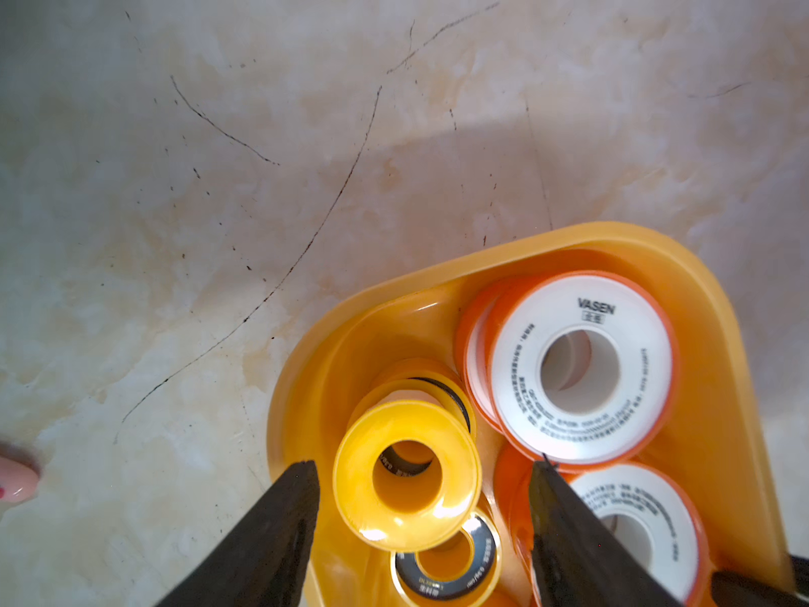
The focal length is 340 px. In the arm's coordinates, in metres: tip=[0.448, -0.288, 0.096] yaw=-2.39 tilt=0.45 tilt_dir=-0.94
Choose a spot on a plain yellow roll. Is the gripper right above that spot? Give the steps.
Plain yellow roll: pixel (354, 476)
Spot straight below the gripper: (409, 433)
Offset right in the picture ≈ -0.021 m
Offset up in the picture ≈ -0.013 m
Picture right, in the arm's axes = (cos(yaw), sin(yaw)) = (cos(-2.39), sin(-2.39)) = (-0.731, -0.683)
Picture up, in the arm's axes = (-sin(yaw), cos(yaw)) = (0.683, -0.731)
Move = offset right × picture right + offset up × picture up = -0.021 × (-0.731, -0.683) + (-0.013) × (0.683, -0.731) = (0.006, 0.024) m
Target = tip + move = (0.448, -0.288) + (0.006, 0.024) = (0.454, -0.264) m
Length of the move = √(0.006² + 0.024²) = 0.025 m
Lined up (within 0.02 m)? 0.025 ≥ 0.02, so no
